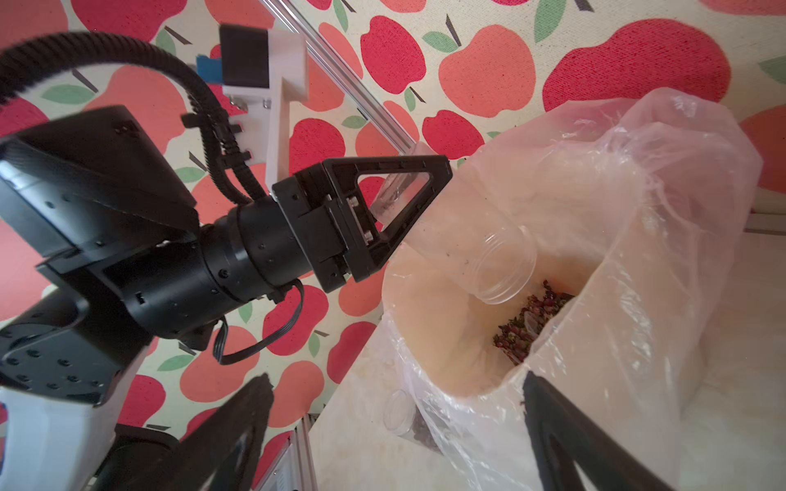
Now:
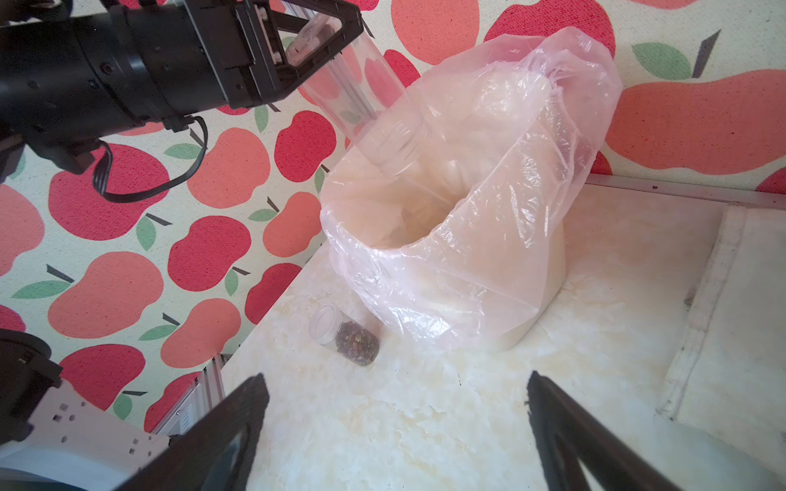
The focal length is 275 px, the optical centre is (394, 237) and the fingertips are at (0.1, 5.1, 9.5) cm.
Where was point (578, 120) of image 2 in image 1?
[696, 210]
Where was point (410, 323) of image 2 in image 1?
[488, 482]
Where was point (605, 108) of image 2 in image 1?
[735, 191]
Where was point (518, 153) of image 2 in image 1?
[611, 279]
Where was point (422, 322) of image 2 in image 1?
[504, 485]
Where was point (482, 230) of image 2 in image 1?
[572, 385]
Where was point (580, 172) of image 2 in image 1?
[711, 281]
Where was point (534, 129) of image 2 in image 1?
[629, 242]
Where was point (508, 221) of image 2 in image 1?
[609, 371]
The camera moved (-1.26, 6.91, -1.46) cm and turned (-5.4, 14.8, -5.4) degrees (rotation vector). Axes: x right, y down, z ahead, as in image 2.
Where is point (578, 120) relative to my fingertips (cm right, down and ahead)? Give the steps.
Match in image 1: (696, 210)
Lens distortion: small
Corrected for the turn = (696, 210) rotated by (5.4, -14.8, 5.4) degrees = (575, 212)
Shift in y = 212 - 120 = 92 px
Pixels from centre = 212 - 237 = -25 px
Depth = (focal length * move down - pixels from centre * move ahead) / shift = (275 * 6.91 - (-25) * (-1.46)) / 92 = (1900.25 - 36.5) / 92 = 1863.75 / 92 = 20.3 cm
Right of the camera: about 13.6 cm
Down from the camera: about -7.9 cm
Offset = (right, down, depth) - fingertips = (13.6, -7.9, 20.3) - (0.1, 5.1, 9.5) = (13.5, -13.0, 10.8) cm
Is that point where the fingertips would close? no
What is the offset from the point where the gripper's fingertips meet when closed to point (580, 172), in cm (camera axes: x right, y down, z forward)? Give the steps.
Match in image 1: (711, 281)
Lens distortion: small
Corrected for the turn = (711, 281) rotated by (5.4, -14.8, 5.4) degrees = (576, 269)
Shift in y = 269 - 172 = 97 px
Pixels from centre = 269 - 237 = 32 px
Depth = (focal length * move down - pixels from centre * move ahead) / shift = (275 * 6.91 - 32 * (-1.46)) / 97 = (1900.25 - (-46.72)) / 97 = 1946.97 / 97 = 20.1 cm
Right of the camera: about 13.6 cm
Down from the camera: about -4.4 cm
Offset = (right, down, depth) - fingertips = (13.6, -4.4, 20.1) - (0.1, 5.1, 9.5) = (13.5, -9.5, 10.6) cm
Is that point where the fingertips would close? no
